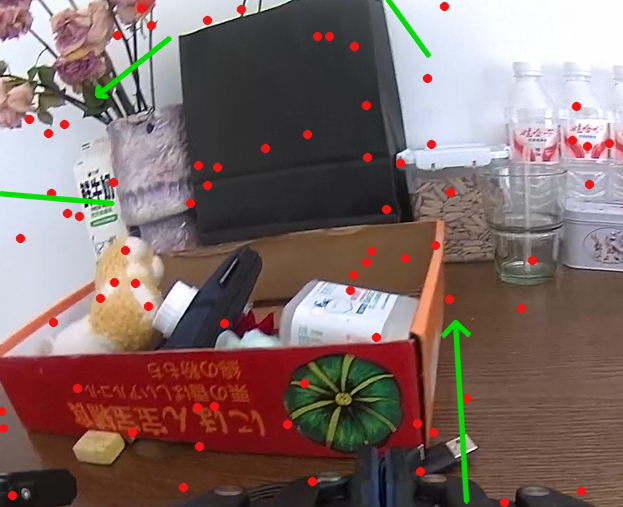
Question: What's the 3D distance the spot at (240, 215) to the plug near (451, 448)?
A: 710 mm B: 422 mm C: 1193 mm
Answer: B: 422 mm

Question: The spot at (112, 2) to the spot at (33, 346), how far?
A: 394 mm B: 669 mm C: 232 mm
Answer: A: 394 mm

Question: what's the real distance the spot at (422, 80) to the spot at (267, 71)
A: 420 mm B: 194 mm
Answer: B: 194 mm

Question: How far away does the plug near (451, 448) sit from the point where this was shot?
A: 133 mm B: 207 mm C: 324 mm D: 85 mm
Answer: B: 207 mm

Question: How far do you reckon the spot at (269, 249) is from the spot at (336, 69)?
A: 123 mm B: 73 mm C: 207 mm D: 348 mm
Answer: C: 207 mm

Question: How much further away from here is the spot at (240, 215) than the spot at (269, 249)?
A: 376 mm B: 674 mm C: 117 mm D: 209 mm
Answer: C: 117 mm

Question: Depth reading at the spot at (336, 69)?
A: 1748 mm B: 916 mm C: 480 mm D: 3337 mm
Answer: C: 480 mm

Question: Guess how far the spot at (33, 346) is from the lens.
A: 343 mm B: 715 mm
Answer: A: 343 mm

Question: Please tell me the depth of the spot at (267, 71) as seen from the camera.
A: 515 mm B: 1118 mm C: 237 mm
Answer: A: 515 mm

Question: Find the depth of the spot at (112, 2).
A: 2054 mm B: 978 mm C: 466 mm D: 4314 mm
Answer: C: 466 mm

